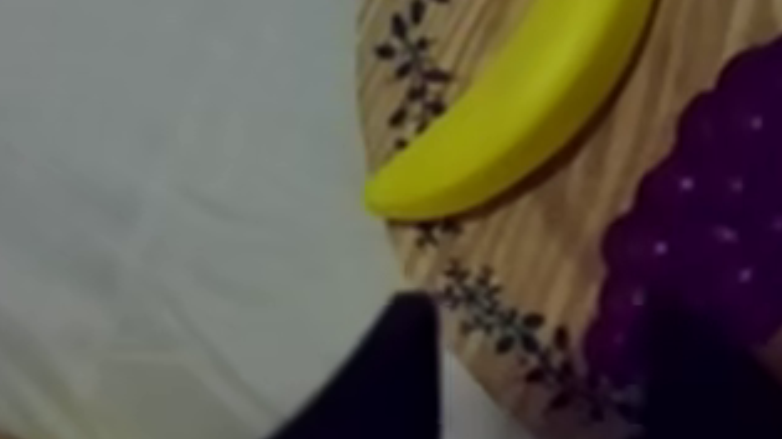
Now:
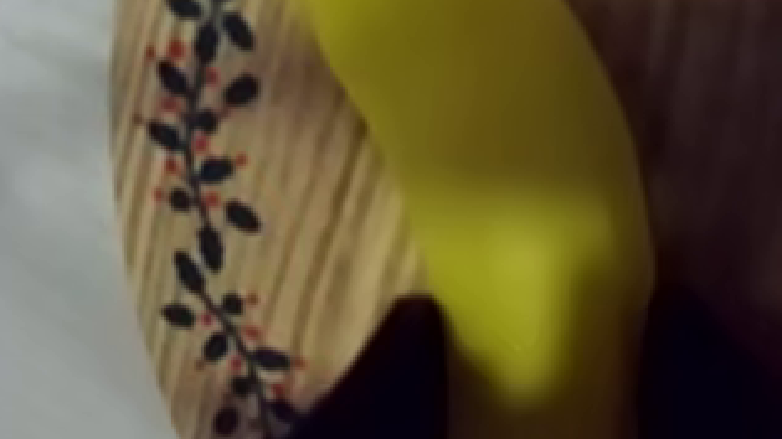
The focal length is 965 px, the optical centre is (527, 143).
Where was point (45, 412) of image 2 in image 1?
[259, 143]
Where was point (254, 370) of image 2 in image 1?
[429, 79]
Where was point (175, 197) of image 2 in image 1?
out of view
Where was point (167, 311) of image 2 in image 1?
[383, 45]
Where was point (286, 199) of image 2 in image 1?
out of view
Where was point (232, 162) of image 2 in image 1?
out of view
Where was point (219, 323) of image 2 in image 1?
[414, 51]
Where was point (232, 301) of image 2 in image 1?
[426, 37]
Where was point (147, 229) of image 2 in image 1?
out of view
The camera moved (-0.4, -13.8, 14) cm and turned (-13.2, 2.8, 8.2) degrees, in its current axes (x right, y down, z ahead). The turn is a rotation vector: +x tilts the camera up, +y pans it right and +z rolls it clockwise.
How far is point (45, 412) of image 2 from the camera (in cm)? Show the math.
Match in image 1: (259, 143)
Lens distortion: too large to triangulate
Depth by eye: about 22.0 cm
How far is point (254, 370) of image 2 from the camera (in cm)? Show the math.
Match in image 1: (429, 79)
Lens distortion: too large to triangulate
Depth by eye: about 18.4 cm
